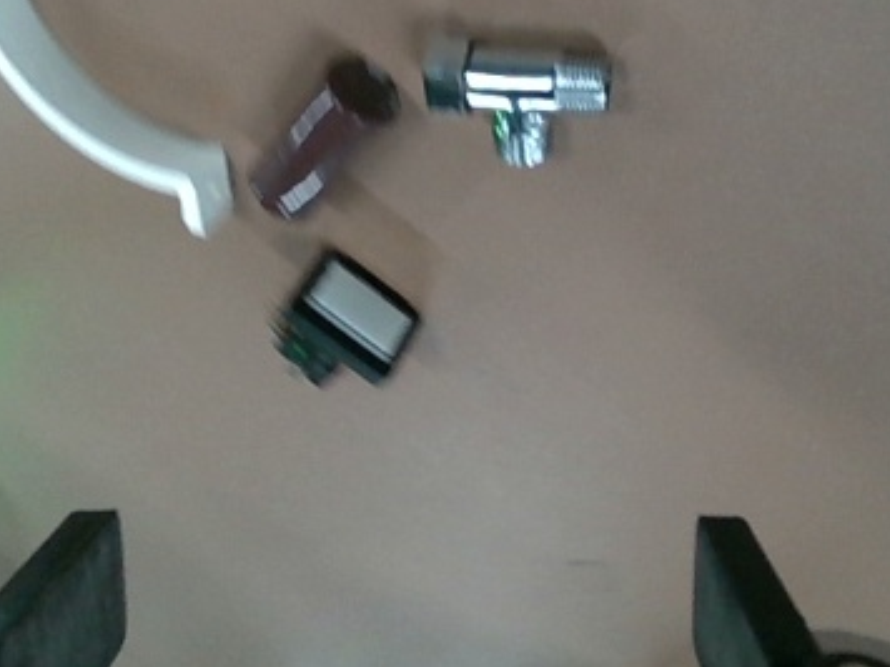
Measured from the fingertips in the gripper frame, the dark cylinder located at <352, 104> lies one inch left, three inches up and six inches forward.
The distance separating the small metal fitting located at <525, 89> from the fingertips is seven inches.
